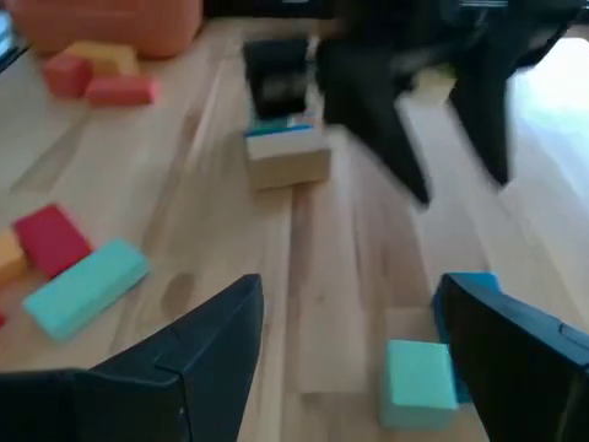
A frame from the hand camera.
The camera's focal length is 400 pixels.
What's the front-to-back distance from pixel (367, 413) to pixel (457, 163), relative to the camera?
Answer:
About 131 millimeters further away.
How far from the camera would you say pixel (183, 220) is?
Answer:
287 millimeters.
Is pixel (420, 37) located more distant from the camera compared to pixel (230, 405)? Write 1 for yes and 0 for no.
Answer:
1
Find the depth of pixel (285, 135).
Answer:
Maybe 303 millimeters.
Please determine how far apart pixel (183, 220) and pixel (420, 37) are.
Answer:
Around 190 millimeters.
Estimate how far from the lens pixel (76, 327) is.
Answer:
It's 226 millimeters away.
